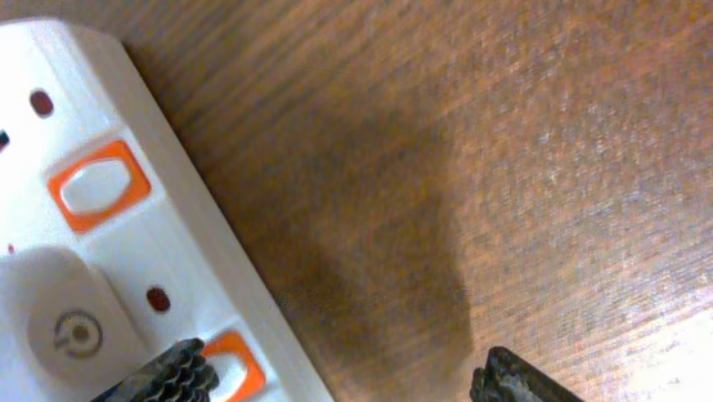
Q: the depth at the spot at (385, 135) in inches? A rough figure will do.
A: about 4 inches
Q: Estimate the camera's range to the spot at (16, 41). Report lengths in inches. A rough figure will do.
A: about 4 inches
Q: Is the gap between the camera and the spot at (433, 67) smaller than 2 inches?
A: no
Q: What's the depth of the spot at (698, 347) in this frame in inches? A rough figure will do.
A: about 4 inches
